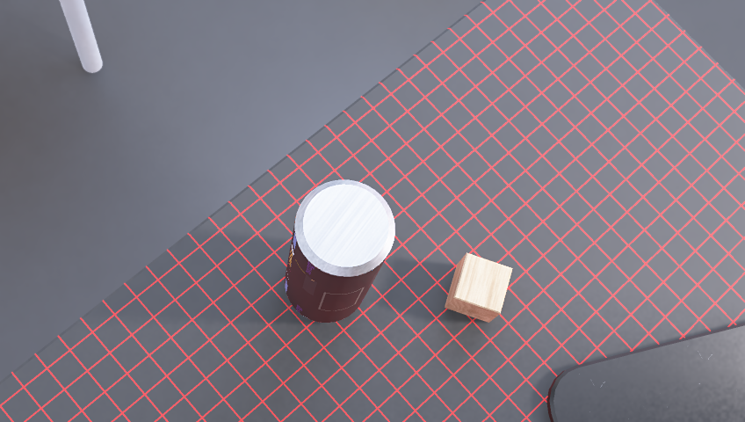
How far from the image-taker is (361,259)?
504mm

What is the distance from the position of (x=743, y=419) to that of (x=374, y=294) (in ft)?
0.829

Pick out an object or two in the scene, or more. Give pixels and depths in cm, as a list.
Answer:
- can (337, 249): 50.4 cm

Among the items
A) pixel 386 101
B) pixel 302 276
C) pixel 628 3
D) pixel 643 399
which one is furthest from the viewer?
pixel 628 3

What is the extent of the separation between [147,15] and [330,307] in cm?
96.4

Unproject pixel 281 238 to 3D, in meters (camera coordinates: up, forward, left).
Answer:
(-0.018, 0.640, 0.060)

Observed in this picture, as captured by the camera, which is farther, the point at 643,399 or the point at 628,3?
the point at 628,3

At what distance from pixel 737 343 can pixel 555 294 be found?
4.89 inches

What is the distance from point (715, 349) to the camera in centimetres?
64.5

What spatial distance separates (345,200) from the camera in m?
0.512

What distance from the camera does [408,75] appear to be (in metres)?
0.688

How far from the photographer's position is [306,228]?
1.657 ft

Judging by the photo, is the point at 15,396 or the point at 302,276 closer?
the point at 302,276

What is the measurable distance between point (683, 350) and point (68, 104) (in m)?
0.993

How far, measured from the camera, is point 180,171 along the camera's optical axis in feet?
4.464

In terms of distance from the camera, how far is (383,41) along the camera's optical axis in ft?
4.794

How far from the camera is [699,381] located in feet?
2.090

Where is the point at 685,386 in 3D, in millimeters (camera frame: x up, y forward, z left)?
(-114, 635, -204)
